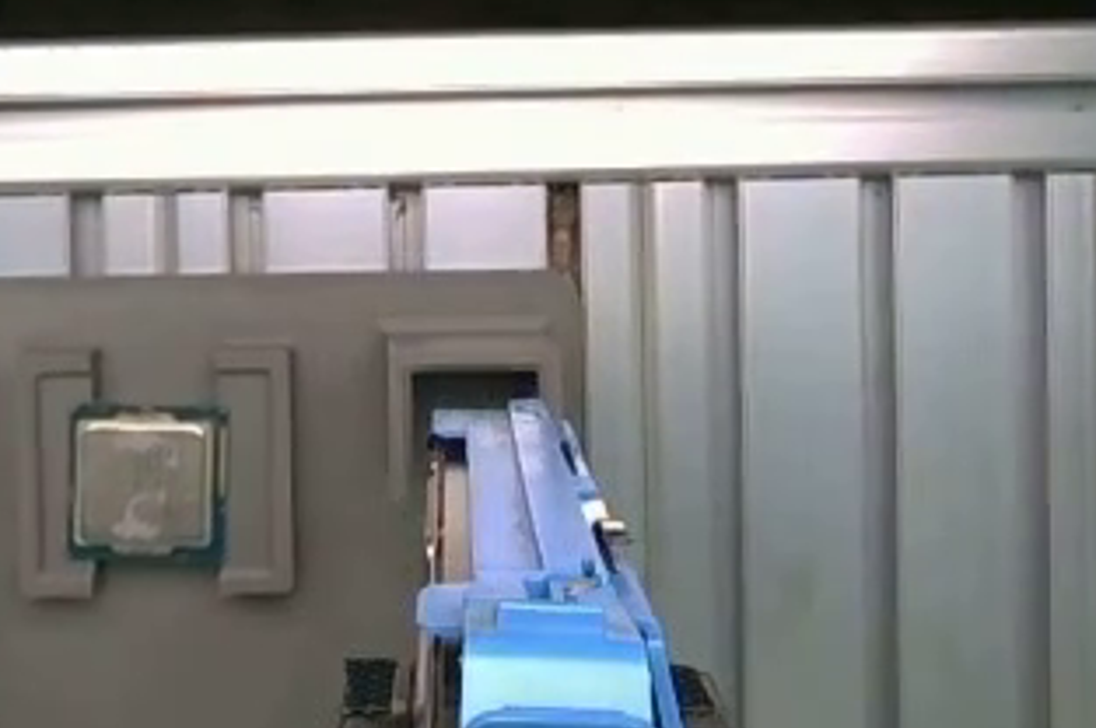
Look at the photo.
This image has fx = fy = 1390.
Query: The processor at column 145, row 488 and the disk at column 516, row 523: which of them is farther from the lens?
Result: The processor.
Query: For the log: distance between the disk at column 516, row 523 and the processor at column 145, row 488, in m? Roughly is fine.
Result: 0.17 m.
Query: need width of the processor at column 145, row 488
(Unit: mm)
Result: 36 mm.
